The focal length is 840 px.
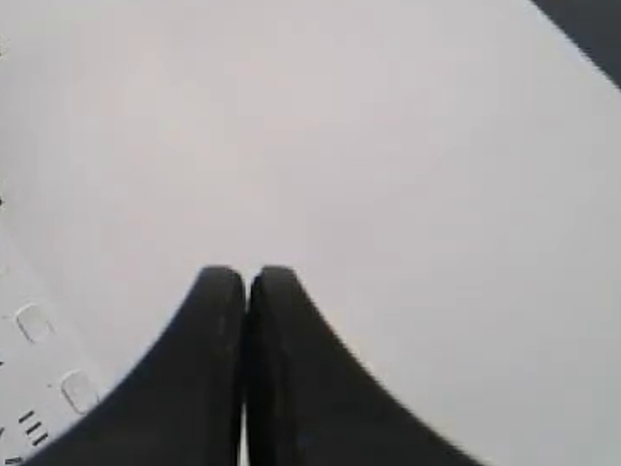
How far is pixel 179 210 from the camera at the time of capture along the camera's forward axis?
1.572ft

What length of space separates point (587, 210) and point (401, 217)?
107 millimetres

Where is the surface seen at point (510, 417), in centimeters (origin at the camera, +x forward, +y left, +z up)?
(44.4, -9.8, -9.0)

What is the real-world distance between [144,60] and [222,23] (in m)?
0.059

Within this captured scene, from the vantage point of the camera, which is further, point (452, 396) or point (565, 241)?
point (565, 241)

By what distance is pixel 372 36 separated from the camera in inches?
21.46

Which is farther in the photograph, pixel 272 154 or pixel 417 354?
pixel 272 154

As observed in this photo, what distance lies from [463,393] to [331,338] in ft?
1.195

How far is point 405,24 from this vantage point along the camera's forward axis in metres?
0.552

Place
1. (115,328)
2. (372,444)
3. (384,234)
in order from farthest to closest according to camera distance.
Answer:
(384,234) > (115,328) > (372,444)

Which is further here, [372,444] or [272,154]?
[272,154]

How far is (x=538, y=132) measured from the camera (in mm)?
522

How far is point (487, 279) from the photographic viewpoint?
477mm

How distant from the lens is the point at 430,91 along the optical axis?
53.0 centimetres

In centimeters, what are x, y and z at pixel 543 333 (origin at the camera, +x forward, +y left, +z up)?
(46.6, -12.1, -5.1)

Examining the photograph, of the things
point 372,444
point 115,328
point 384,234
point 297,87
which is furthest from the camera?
point 297,87

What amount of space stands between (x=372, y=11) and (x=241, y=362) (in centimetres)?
48.4

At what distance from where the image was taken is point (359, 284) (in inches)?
18.42

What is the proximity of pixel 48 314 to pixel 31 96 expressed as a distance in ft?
0.518

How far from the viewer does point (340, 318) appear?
458 millimetres

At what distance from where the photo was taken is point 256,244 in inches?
18.60

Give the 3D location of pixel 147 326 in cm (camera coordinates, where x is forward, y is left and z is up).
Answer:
(44.7, 8.6, -4.9)

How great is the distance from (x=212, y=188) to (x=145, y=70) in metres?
0.096
